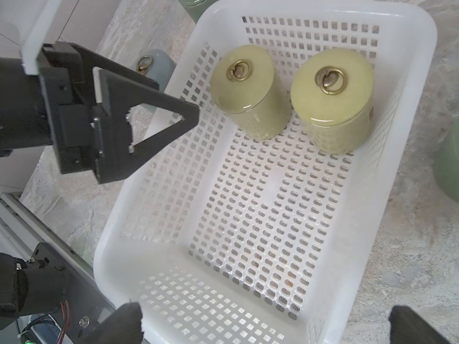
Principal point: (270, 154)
> Give me the position of the yellow-green tea canister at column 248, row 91, taking the gripper's closed fingertip point as the reference, in m along the camera axes (x right, y down, z forward).
(-0.019, -0.128, 0.193)
